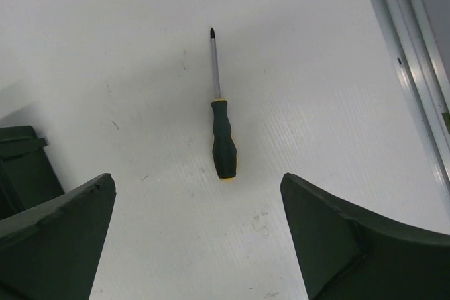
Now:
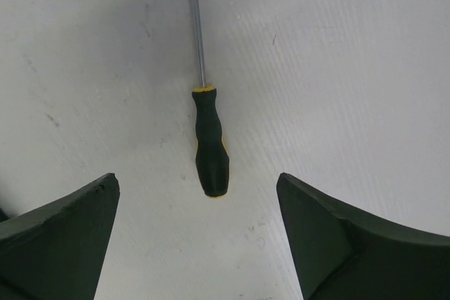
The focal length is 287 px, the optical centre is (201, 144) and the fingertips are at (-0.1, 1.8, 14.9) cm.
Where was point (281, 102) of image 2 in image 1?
[274, 112]
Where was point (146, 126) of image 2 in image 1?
[178, 129]
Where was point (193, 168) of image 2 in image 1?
[210, 159]
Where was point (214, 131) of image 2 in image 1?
[225, 129]
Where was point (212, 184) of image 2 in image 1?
[224, 167]
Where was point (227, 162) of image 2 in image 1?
[235, 152]
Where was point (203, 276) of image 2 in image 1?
[217, 266]
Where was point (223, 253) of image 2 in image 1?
[234, 242]
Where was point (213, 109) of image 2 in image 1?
[225, 114]
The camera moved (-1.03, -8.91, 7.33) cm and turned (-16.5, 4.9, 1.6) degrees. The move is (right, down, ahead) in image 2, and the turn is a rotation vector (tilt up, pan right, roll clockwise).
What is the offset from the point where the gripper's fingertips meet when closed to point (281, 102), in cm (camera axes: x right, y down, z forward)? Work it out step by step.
Match in image 1: (274, 112)
Lens distortion: small
Without the rotation = (274, 112) rotated by (16.5, -4.9, -1.6) degrees = (251, 23)
Parallax in y = 23 - 102 = -79 px
Pixels from centre = 23 - 144 = -121 px
Depth = (focal length · move down - pixels from centre · move ahead) / parallax = (287 · (-8.91) - (-121) · 7.33) / (-79) = (-2557.17 - (-886.93)) / (-79) = -1670.24 / (-79) = 21.1 cm
Right of the camera = (x - centre x) · depth / focal length = (281 - 201) · 21.1 / 287 = 5.9 cm
Down from the camera = (y - centre y) · depth / focal length = (102 - 144) · 21.1 / 287 = -3.1 cm
From the fingertips = (right, down, depth) - fingertips = (5.9, -3.1, 21.1) - (-0.1, 1.8, 14.9) = (6.0, -4.9, 6.2) cm
If I closed now, would that point be between the fingertips? no
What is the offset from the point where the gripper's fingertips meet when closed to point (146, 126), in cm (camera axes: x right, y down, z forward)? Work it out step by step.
Match in image 1: (178, 129)
Lens distortion: small
Without the rotation = (178, 129) rotated by (16.5, -4.9, -1.6) degrees = (149, 43)
Parallax in y = 43 - 126 = -83 px
Pixels from centre = 43 - 144 = -101 px
Depth = (focal length · move down - pixels from centre · move ahead) / parallax = (287 · (-8.91) - (-101) · 7.33) / (-83) = (-2557.17 - (-740.33)) / (-83) = -1816.84 / (-83) = 21.9 cm
Right of the camera = (x - centre x) · depth / focal length = (146 - 201) · 21.9 / 287 = -4.2 cm
Down from the camera = (y - centre y) · depth / focal length = (126 - 144) · 21.9 / 287 = -1.4 cm
From the fingertips = (right, down, depth) - fingertips = (-4.2, -1.4, 21.9) - (-0.1, 1.8, 14.9) = (-4.1, -3.2, 7.0) cm
If I closed now, would that point be between the fingertips? no
